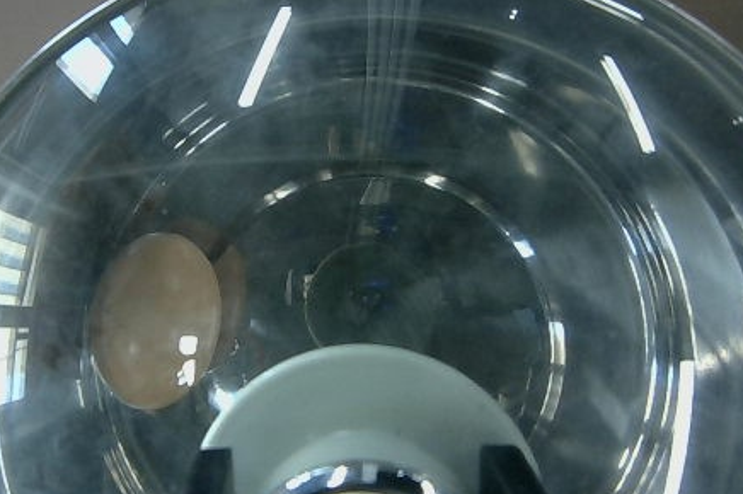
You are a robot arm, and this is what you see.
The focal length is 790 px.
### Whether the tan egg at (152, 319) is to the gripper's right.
No.

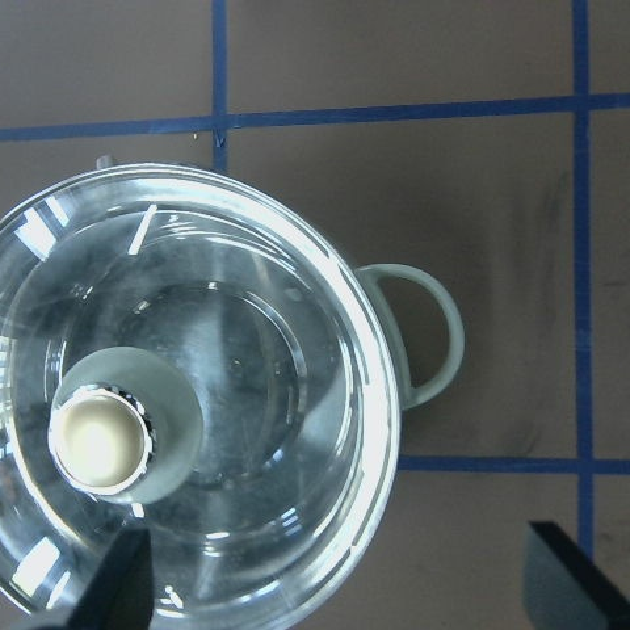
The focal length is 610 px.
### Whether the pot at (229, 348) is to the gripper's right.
No.

